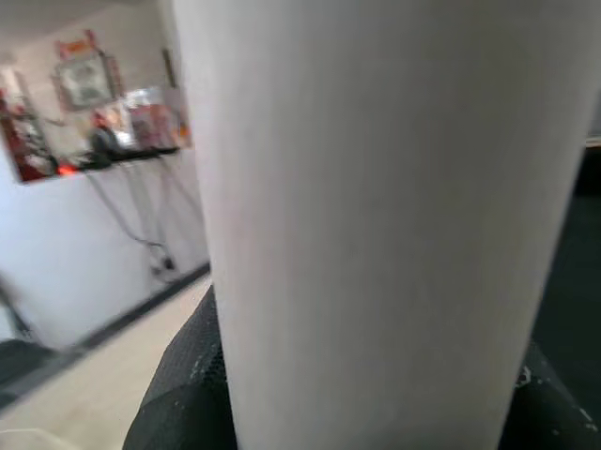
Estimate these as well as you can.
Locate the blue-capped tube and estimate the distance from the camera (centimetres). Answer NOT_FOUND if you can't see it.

NOT_FOUND

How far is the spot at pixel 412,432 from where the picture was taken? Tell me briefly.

That's 5.9 centimeters.

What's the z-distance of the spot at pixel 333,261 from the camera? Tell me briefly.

4.8 centimeters from the camera.

